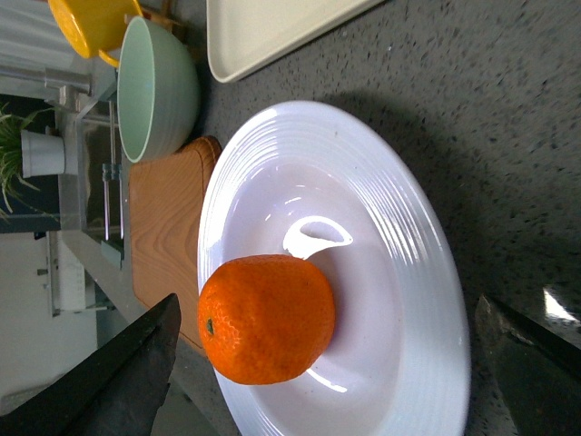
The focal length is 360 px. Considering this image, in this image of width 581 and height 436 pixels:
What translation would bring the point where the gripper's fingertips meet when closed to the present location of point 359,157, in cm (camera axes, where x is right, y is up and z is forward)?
(2.0, 4.9, 4.9)

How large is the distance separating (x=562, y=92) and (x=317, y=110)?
92 mm

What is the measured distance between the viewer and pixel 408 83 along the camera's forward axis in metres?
0.17

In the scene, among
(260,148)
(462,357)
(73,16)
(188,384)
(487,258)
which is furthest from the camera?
(188,384)

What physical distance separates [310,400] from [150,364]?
0.16 meters

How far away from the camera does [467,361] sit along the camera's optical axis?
0.12 meters

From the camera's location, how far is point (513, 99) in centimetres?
13.2

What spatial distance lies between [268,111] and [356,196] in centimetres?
7.4

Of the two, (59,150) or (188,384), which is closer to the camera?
(188,384)

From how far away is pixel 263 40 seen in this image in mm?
254

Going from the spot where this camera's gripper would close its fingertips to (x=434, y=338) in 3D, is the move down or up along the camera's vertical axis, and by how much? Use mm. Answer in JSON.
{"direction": "down", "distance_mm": 18}

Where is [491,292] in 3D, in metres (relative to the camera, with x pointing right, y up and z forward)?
(0.080, -0.028, 0.143)

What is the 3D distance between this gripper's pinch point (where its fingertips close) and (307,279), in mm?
92

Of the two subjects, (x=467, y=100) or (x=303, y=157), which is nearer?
(x=467, y=100)

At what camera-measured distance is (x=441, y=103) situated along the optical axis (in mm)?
155

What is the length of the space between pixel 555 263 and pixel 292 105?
0.425 ft

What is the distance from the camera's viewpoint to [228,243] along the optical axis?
26.7 centimetres

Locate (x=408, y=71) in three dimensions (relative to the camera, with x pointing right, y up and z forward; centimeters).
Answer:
(5.4, 7.0, 16.7)

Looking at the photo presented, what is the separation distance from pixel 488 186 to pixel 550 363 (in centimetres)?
8.1

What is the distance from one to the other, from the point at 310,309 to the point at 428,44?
13.5cm

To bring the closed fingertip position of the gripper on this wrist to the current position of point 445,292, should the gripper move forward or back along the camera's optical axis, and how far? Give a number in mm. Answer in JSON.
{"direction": "forward", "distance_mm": 20}

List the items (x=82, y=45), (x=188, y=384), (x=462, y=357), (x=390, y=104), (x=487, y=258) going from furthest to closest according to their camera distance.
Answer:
(x=188, y=384) > (x=82, y=45) > (x=390, y=104) > (x=487, y=258) > (x=462, y=357)

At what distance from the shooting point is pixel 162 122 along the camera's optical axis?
31.6 cm

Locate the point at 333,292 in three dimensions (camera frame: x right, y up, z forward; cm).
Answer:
(2.5, -4.0, 20.8)

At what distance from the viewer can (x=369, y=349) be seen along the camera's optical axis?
0.19 meters

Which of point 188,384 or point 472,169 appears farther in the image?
point 188,384

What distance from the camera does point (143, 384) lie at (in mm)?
79
